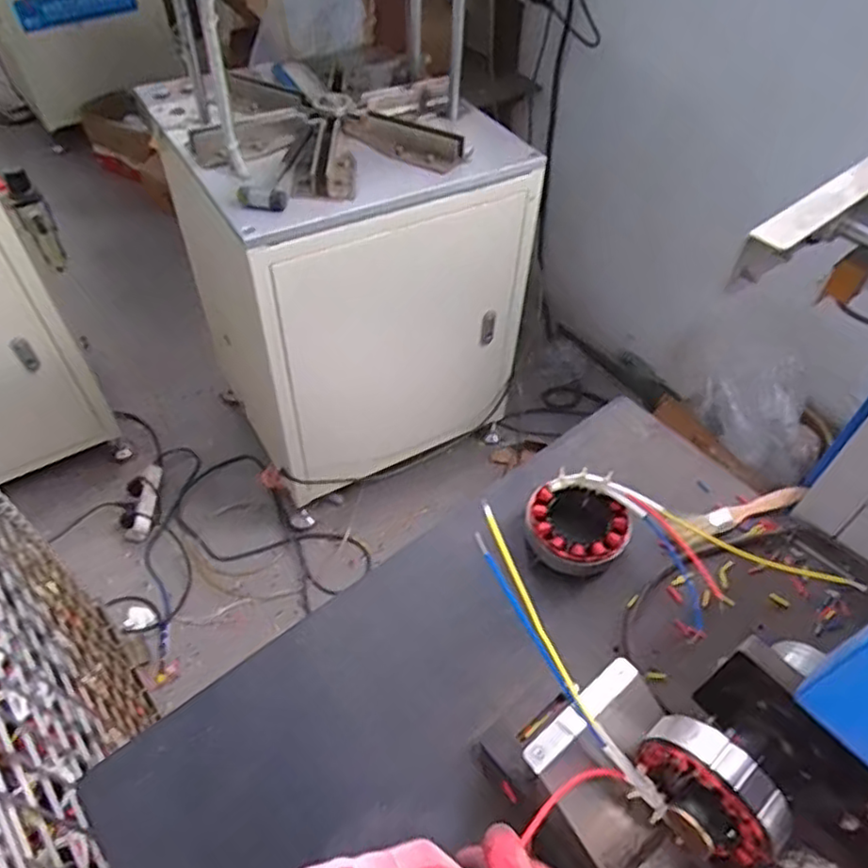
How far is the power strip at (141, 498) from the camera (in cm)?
156.6
